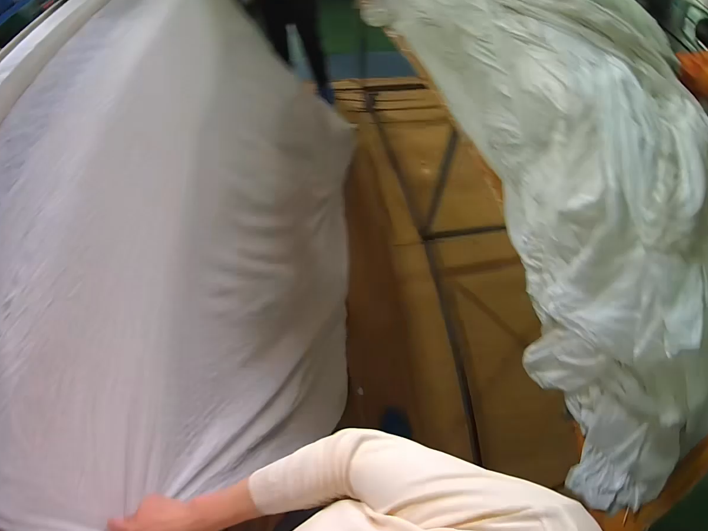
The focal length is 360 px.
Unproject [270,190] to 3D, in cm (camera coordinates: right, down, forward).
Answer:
(-30.4, -28.1, 130.7)

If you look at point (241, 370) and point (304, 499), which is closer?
point (304, 499)

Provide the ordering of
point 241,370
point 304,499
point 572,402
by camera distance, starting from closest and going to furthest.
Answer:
point 304,499 < point 572,402 < point 241,370

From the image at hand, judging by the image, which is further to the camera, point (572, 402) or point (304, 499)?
point (572, 402)

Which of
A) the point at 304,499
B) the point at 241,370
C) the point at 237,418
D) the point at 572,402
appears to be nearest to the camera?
the point at 304,499

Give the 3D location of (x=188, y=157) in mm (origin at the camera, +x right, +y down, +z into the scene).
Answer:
(-429, -293, 858)

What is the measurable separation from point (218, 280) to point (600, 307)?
879 mm

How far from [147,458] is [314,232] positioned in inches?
48.39

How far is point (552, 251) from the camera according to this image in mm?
688

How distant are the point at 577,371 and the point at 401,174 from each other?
1534 mm

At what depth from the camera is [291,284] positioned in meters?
1.329

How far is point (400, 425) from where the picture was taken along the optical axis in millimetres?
1275

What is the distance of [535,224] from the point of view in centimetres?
74.1

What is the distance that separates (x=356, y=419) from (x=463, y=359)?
1.782ft

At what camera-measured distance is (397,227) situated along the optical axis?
5.674 feet

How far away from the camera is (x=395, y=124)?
7.836 ft

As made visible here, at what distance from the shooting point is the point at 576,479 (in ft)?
1.818

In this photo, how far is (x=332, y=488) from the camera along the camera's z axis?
0.318 metres

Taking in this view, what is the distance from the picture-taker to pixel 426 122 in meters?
2.657

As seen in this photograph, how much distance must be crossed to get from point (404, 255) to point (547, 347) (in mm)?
977

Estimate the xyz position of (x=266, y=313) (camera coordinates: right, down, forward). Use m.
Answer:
(-0.267, 0.147, 1.085)

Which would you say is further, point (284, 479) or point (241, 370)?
point (241, 370)

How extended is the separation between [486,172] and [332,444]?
84.7cm
